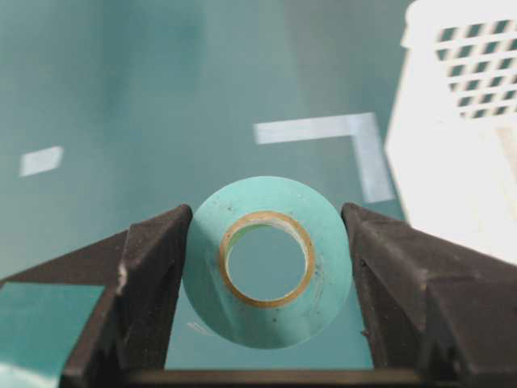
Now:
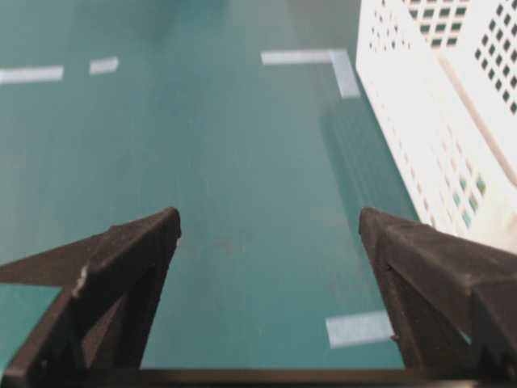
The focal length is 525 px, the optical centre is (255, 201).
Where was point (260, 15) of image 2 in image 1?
[252, 54]
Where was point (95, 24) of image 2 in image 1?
[28, 85]
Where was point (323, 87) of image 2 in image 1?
[343, 185]
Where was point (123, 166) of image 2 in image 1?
hidden
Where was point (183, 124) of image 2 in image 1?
hidden
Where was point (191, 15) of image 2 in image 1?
[157, 60]
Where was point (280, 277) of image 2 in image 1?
out of view
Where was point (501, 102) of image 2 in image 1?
out of view
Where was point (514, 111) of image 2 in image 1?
out of view
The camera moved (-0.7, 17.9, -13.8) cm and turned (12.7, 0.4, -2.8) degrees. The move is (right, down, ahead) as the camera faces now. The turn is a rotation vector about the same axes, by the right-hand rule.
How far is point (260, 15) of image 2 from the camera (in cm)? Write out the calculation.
In image 1: (252, 54)
Lens distortion: small
Without the rotation = (252, 54) rotated by (-12.7, -0.4, 2.8) degrees = (253, 174)
Shift in y = 174 - 15 = 159 px
Pixels from centre = 174 - 201 = -27 px
Depth = (focal length * move down - pixels from centre * move ahead) / shift = (525 * 17.9 - (-27) * (-13.8)) / 159 = (9397.5 - 372.6) / 159 = 9024.9 / 159 = 56.8 cm
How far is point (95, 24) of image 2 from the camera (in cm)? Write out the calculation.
In image 1: (28, 85)
Lens distortion: small
Without the rotation = (28, 85) rotated by (-12.7, -0.4, 2.8) degrees = (33, 192)
Shift in y = 192 - 24 = 168 px
Pixels from centre = 192 - 201 = -9 px
Depth = (focal length * move down - pixels from centre * move ahead) / shift = (525 * 17.9 - (-9) * (-13.8)) / 168 = (9397.5 - 124.2) / 168 = 9273.3 / 168 = 55.2 cm
